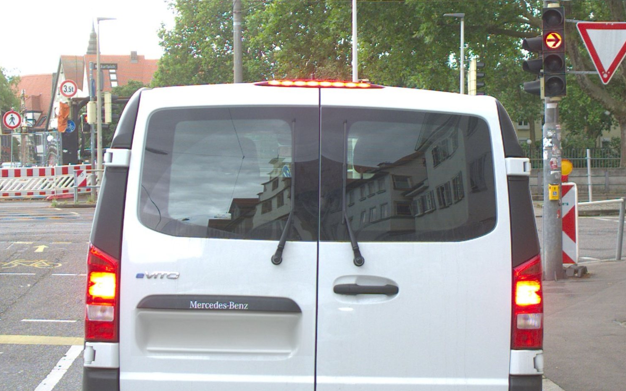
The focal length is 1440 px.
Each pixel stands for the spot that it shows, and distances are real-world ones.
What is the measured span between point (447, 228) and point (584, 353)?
6.07 metres

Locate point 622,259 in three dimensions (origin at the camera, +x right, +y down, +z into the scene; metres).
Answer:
(4.82, 0.99, 22.46)

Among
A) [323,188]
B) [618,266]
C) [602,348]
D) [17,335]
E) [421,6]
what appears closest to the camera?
[323,188]

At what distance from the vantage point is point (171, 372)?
5.30m

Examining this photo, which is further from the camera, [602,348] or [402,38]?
[402,38]

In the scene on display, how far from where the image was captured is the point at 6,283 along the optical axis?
16.9m

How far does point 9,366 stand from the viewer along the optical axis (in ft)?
35.2

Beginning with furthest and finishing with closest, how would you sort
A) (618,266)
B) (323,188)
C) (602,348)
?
(618,266), (602,348), (323,188)

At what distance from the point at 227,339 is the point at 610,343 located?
701 centimetres

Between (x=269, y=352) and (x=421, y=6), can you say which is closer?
(x=269, y=352)

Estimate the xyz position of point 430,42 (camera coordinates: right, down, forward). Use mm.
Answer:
(4056, -5268, 49934)

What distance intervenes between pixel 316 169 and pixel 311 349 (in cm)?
68

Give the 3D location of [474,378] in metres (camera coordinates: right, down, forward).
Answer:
(0.61, 0.69, 5.46)

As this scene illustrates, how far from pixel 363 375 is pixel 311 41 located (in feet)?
142

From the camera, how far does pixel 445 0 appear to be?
42039 millimetres

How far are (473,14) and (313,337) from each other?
38.6 meters

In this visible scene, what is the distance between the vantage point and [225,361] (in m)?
5.40

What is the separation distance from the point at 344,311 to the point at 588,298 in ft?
35.9

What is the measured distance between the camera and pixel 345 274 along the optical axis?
214 inches

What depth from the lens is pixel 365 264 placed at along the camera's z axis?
5389 mm

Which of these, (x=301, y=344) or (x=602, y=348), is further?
(x=602, y=348)

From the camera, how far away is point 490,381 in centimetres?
552

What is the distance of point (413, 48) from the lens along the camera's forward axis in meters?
52.5
